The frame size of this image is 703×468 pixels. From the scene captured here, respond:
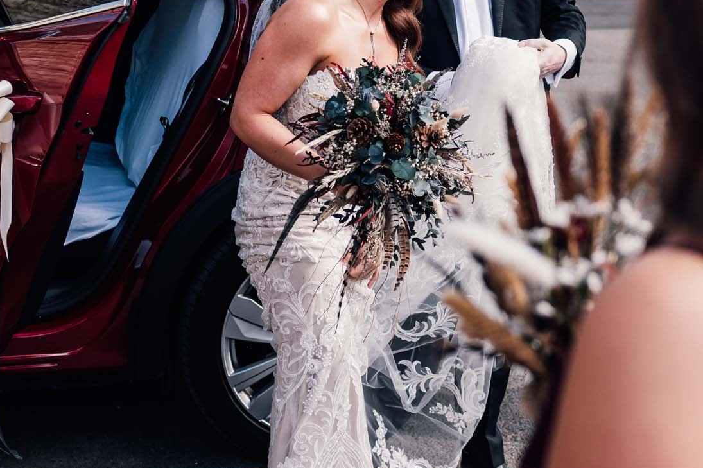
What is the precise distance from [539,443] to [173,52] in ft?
14.5

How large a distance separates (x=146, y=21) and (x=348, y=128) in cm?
229

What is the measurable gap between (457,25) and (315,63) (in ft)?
3.32

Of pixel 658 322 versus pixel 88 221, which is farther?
pixel 88 221

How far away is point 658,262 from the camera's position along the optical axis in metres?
1.22

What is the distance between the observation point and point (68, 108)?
4.24 metres

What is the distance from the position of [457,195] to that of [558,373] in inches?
101

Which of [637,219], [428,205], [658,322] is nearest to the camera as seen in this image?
[658,322]

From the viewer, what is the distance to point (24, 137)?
4225 mm

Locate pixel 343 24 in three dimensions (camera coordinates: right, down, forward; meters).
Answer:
(-0.02, -0.56, 4.08)

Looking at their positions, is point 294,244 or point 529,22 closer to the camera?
point 294,244

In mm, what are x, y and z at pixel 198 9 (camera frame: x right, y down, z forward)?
(-546, -799, 5466)

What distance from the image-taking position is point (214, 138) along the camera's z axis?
4768 mm

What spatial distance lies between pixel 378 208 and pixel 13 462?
67.0 inches

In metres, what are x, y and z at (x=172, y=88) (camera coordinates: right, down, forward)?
(-0.66, -0.53, 5.66)

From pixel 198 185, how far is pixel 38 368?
2.37ft

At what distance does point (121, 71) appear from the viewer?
6.22 m

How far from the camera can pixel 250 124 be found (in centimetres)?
403

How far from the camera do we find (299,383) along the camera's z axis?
13.4 feet

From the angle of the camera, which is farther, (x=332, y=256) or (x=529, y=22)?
(x=529, y=22)

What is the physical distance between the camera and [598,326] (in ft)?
3.98

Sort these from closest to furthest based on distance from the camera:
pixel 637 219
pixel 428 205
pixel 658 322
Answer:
1. pixel 658 322
2. pixel 637 219
3. pixel 428 205

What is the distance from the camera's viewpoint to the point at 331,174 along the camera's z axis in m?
3.93
